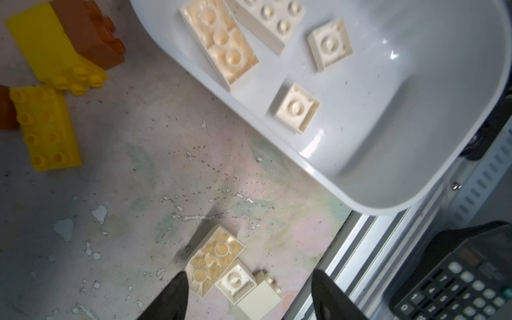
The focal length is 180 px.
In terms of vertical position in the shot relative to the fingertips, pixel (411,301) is further down.
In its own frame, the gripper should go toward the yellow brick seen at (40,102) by 16.1cm left and 7.0cm up.
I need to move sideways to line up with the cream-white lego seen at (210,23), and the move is 2.8cm left.
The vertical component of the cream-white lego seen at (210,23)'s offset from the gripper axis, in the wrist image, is 12.1cm up.
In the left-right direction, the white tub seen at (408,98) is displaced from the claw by 16.3cm right.
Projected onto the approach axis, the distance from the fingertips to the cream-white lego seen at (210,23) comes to 10.9cm.
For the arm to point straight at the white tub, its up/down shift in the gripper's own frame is 6.8cm up.
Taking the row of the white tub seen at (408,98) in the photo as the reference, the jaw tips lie below it.
